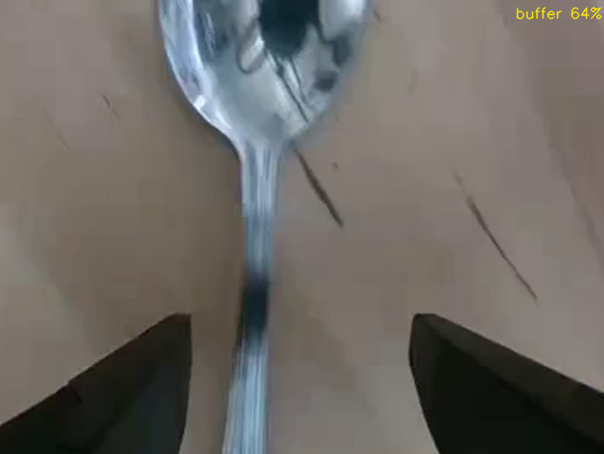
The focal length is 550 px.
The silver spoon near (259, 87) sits 10 cm from the camera.
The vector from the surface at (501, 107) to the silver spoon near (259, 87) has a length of 5 cm.
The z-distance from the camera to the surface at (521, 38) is 12 cm.
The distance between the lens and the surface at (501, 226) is 12 cm.
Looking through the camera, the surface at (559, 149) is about 12 cm away.
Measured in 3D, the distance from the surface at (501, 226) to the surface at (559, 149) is 2 cm.
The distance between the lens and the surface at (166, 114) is 10 cm.
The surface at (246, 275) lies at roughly 11 cm from the camera.
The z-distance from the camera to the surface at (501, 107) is 12 cm.
